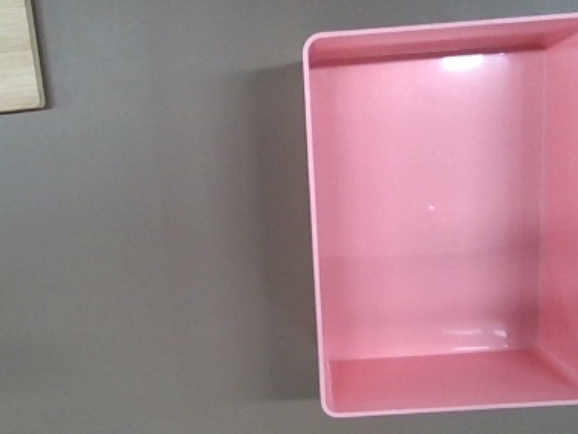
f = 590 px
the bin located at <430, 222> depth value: 59.2 centimetres
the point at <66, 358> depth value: 59.7 centimetres
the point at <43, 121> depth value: 55.9 centimetres
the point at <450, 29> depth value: 48.4 centimetres
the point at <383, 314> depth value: 60.5 centimetres
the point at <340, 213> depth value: 58.7 centimetres
